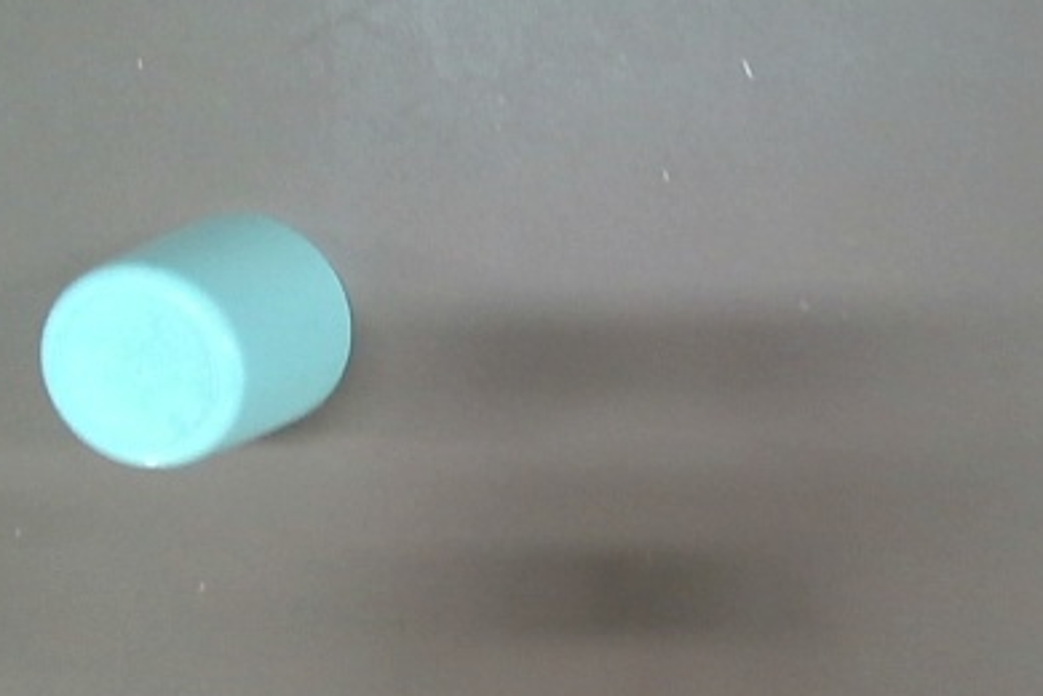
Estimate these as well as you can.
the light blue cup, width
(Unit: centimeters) Maybe 6.2 centimeters.
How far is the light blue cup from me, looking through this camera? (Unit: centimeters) I'd say 27.7 centimeters.
